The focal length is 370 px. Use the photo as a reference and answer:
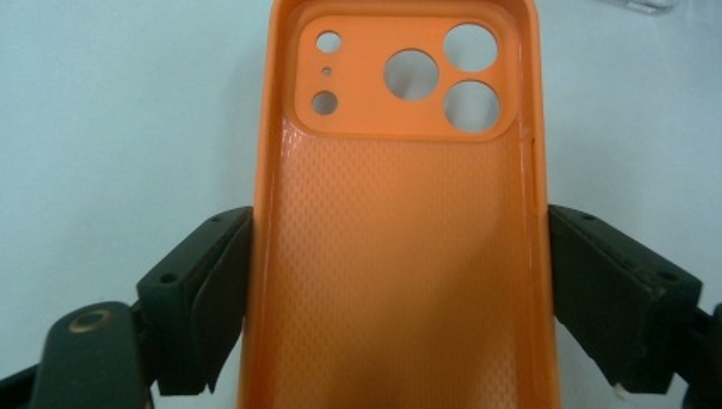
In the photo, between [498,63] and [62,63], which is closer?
[498,63]

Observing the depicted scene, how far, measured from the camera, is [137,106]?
140mm

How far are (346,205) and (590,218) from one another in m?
0.056

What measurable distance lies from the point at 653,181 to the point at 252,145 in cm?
14.1

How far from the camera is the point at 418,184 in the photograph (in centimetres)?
9.3

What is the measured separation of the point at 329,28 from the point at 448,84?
0.036m

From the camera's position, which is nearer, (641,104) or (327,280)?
(327,280)

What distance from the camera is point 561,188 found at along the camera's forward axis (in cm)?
12.7

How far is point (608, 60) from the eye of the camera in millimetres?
141

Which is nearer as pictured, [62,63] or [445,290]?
[445,290]

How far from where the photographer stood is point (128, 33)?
0.491 ft

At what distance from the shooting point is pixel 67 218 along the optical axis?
12.7 cm

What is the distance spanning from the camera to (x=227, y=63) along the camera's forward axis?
144 mm

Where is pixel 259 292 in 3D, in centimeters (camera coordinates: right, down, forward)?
(-2.4, 2.1, 8.7)

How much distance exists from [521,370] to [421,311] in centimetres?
2.6

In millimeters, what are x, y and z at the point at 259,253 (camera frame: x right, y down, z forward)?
(-24, 11, 87)

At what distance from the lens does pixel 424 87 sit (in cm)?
13.5

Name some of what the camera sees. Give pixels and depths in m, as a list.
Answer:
- orange phone case (401, 212): 0.092 m
